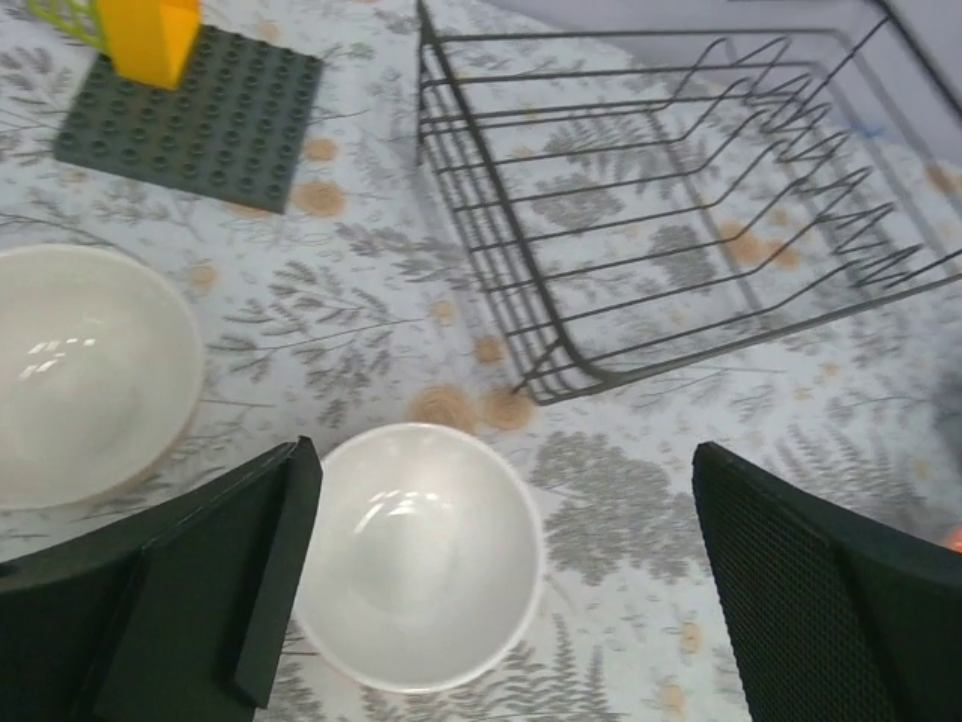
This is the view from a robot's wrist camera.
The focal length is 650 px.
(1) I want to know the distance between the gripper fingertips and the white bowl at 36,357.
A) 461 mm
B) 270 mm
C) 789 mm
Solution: B) 270 mm
